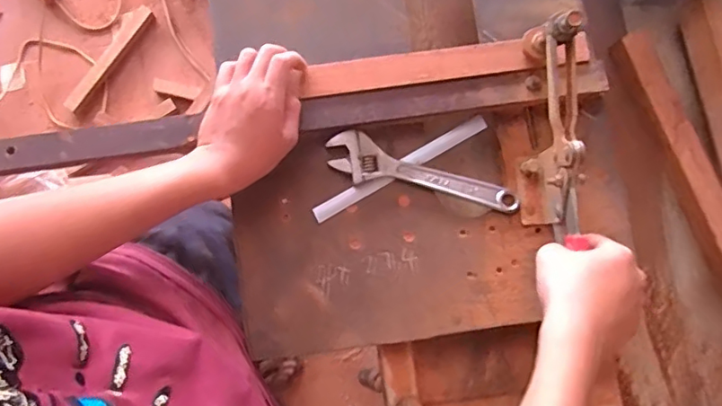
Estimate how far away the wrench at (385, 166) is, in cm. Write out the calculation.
Opposite edges: (328, 141), (514, 213)
Actual size across the line of sight ≈ 20.0 cm
Size in the image = √((514 - 328)² + (213 - 141)²) = 199 px
Focal length ≈ 550 px
Depth = focal length × actual size / size in the image = 550 × 20.0 / 199 = 55.3 cm
